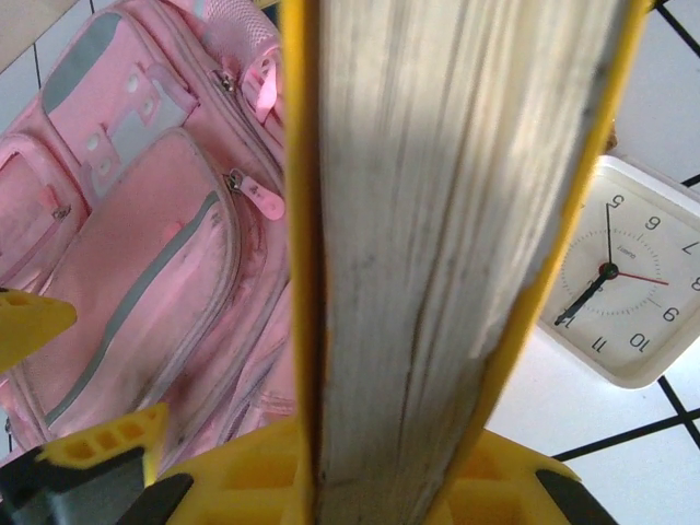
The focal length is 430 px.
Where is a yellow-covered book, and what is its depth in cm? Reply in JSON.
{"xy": [438, 164], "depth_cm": 4.6}
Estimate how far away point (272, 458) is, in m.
0.069
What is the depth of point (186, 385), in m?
0.245
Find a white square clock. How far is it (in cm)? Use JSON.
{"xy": [629, 284], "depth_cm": 21.1}
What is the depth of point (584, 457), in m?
0.213
